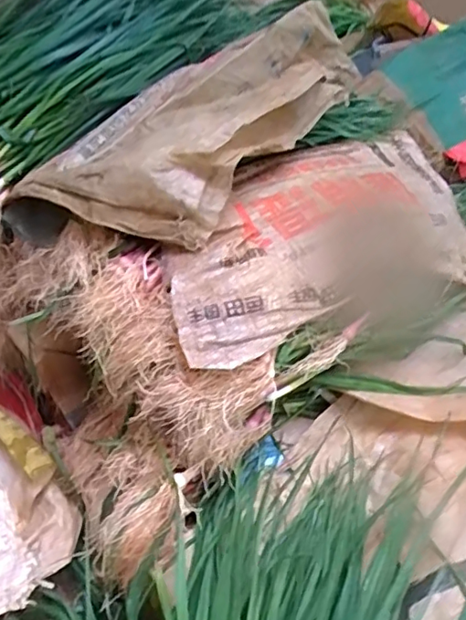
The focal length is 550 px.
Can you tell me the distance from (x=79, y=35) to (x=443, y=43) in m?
0.788

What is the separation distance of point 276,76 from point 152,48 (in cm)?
18.0

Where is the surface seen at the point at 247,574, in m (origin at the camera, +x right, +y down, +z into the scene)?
(0.013, 0.238, 0.490)

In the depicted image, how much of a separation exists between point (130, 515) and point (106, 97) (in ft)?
1.769

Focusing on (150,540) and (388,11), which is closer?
(150,540)

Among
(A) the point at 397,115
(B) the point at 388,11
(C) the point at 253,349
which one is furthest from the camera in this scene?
(B) the point at 388,11

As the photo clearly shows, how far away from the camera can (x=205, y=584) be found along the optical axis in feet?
1.584

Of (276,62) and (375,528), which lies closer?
(375,528)

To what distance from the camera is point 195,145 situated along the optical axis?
592mm

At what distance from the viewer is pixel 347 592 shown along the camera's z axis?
0.486 m

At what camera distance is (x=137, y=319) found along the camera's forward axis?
592mm

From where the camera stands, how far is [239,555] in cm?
50.5

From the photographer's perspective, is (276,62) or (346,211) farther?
(276,62)

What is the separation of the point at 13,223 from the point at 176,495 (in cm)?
38.8

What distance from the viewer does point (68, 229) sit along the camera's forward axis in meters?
0.651

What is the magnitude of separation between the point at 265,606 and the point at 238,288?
0.972 feet

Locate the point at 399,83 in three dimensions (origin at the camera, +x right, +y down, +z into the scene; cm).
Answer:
(32.6, -44.3, 107.0)

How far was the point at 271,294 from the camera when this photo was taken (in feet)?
1.900

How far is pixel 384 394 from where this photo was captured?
64.8 cm

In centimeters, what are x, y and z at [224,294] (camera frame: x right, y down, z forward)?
(-0.9, -1.6, 56.8)

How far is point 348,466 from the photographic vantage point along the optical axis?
634 mm

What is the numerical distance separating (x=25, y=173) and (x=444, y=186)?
0.624 meters

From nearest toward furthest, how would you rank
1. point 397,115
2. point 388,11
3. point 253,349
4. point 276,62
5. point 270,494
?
point 253,349 < point 270,494 < point 276,62 < point 397,115 < point 388,11
